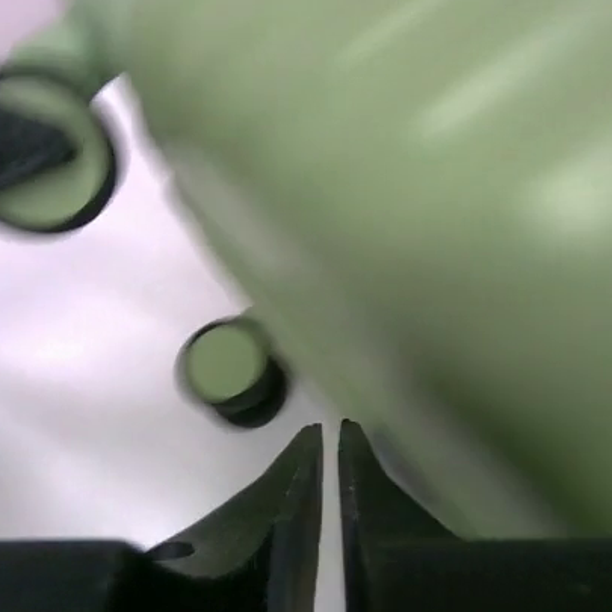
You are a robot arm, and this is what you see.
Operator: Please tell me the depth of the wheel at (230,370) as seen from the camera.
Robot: I'd say 34.2 cm.
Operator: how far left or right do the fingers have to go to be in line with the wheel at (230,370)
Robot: 6.4 cm left.
